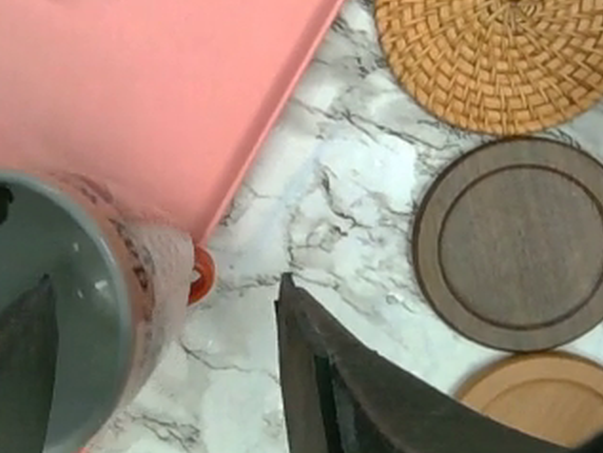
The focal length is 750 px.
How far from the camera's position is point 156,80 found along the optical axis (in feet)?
1.03

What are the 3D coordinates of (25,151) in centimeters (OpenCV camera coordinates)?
(-12.2, -3.3, 31.7)

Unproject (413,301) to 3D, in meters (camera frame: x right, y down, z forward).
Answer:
(0.047, 0.032, 0.332)

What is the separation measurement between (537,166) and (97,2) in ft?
0.64

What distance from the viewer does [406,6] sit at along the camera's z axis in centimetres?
31.2

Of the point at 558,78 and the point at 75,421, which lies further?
the point at 558,78

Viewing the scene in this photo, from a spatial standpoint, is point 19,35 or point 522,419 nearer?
point 19,35

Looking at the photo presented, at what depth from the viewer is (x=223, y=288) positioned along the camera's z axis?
1.079ft

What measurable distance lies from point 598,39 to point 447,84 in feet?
0.20

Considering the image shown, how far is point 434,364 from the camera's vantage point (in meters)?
0.34

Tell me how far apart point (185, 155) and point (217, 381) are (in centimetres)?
10.2

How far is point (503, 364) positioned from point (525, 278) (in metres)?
0.04

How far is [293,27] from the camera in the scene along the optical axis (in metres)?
0.31

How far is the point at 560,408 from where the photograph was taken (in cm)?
33.2

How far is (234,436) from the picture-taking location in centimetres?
33.7

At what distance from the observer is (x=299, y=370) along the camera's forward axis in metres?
0.12

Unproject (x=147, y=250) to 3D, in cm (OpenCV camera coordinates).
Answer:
(-3.8, 0.6, 17.9)

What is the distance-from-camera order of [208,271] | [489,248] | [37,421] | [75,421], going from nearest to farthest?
[37,421] < [75,421] < [208,271] < [489,248]

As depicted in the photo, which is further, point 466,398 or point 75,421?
point 466,398

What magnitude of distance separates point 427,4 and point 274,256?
12.2cm

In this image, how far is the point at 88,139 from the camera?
31.7 cm

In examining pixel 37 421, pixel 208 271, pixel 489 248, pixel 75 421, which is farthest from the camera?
pixel 489 248
